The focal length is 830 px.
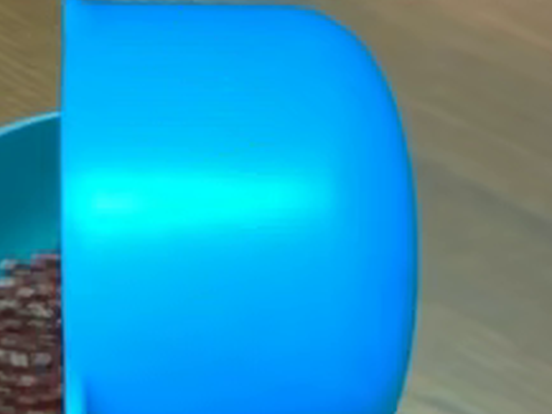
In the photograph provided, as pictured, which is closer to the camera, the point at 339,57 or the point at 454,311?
the point at 339,57

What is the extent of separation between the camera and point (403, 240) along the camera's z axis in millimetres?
106

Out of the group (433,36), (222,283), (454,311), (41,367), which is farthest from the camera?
(433,36)

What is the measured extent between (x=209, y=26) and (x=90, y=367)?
0.157 feet

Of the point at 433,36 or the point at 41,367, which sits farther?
the point at 433,36

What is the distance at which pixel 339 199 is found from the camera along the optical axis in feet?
0.332

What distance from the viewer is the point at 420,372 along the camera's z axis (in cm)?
34.8

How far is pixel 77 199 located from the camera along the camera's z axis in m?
0.091

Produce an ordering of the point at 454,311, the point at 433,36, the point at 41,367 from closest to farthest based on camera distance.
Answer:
1. the point at 41,367
2. the point at 454,311
3. the point at 433,36

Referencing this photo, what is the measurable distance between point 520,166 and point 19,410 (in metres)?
0.249

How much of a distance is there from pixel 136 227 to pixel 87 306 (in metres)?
0.010

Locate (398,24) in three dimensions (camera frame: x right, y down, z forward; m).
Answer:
(0.056, -0.087, 0.430)

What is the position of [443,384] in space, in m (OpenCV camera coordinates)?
(0.066, 0.072, 0.346)

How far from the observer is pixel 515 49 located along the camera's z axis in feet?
1.407

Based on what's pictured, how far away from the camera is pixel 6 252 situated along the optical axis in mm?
294

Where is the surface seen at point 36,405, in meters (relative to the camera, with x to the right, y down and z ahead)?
(-0.080, 0.067, 0.265)

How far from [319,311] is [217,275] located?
13 millimetres

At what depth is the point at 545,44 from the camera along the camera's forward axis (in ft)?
1.417

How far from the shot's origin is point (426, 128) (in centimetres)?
40.3

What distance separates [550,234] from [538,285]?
0.99 inches

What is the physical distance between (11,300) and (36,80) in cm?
14.6

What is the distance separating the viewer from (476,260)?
1.228ft
